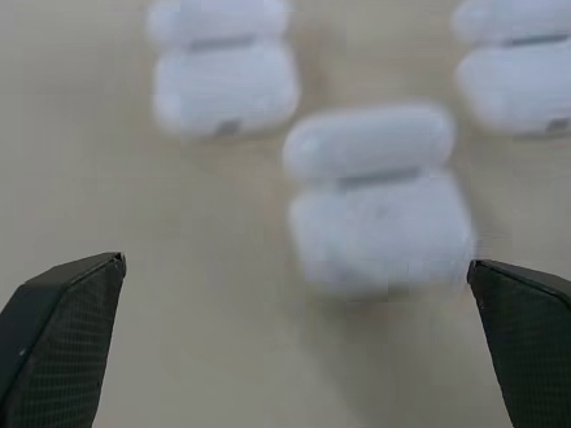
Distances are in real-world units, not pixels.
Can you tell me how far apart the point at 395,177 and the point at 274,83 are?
0.052 meters

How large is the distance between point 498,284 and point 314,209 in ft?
0.238

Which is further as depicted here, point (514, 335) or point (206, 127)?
point (206, 127)

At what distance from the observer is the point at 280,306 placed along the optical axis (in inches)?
5.46

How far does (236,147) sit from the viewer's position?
0.580 ft

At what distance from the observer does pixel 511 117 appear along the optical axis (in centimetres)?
17.3

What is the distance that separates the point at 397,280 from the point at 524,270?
0.051 meters

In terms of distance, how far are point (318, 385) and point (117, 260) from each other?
6.1 centimetres

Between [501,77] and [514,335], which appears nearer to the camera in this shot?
[514,335]

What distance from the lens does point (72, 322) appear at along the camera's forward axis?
0.233 feet

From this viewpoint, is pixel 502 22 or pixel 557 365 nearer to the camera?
pixel 557 365

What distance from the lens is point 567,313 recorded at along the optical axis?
0.072 meters

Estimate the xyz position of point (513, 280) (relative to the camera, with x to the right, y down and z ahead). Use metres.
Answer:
(0.038, 0.011, 0.087)

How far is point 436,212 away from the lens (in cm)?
15.2

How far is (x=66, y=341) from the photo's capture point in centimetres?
6.9

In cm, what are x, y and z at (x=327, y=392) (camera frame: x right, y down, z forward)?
(1.0, 4.4, 12.5)

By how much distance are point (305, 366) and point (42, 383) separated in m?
0.079

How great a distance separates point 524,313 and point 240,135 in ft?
0.383

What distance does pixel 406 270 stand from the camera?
142 mm

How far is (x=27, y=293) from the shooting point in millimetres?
69

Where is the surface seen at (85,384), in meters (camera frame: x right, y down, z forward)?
(-0.030, 0.026, 0.074)
